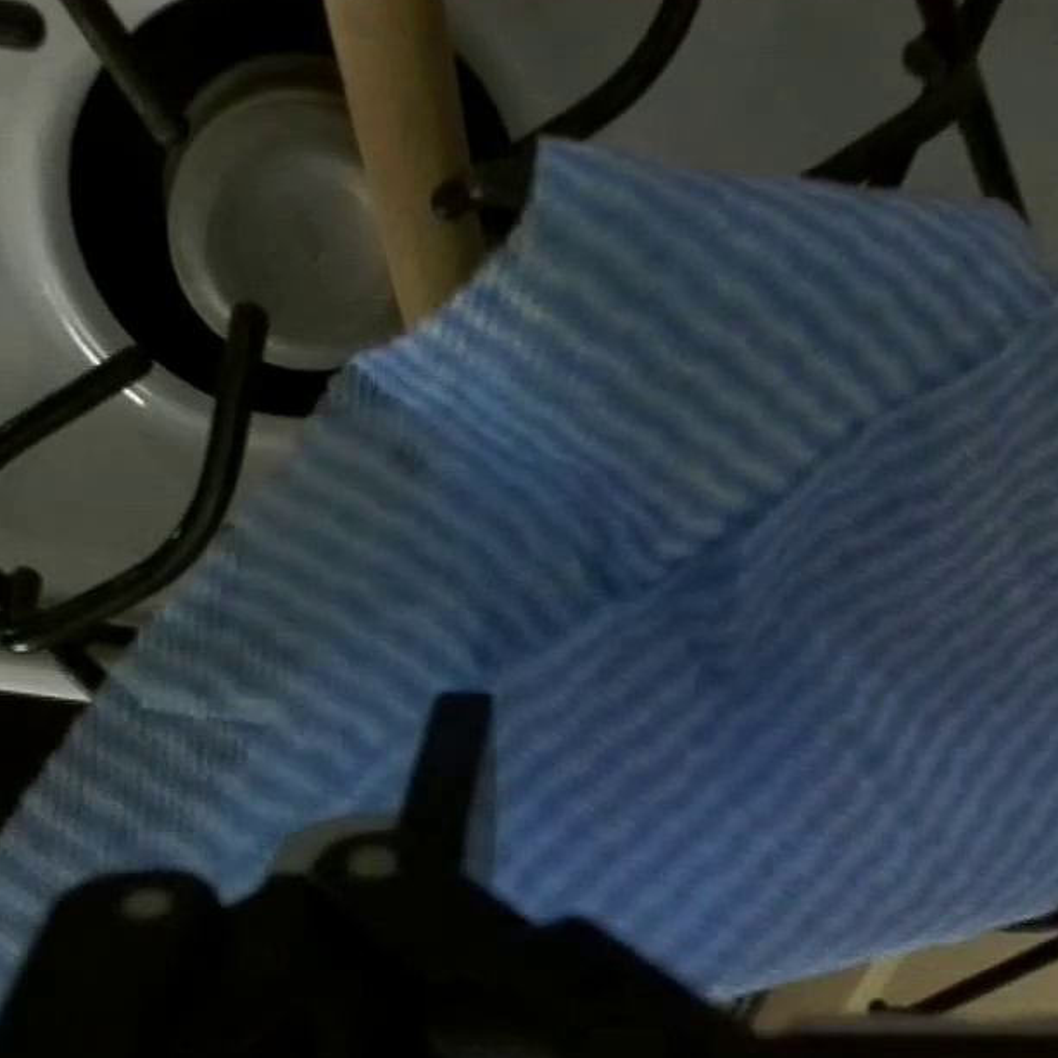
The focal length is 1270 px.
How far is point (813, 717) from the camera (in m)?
0.175
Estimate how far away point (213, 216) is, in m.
0.277
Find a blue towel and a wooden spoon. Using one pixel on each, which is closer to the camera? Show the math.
Blue towel: pixel (858, 667), depth ≈ 17.6 cm
Wooden spoon: pixel (404, 138), depth ≈ 26.1 cm
Depths: 17.6 < 26.1
Closer: blue towel
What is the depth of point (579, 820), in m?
0.168
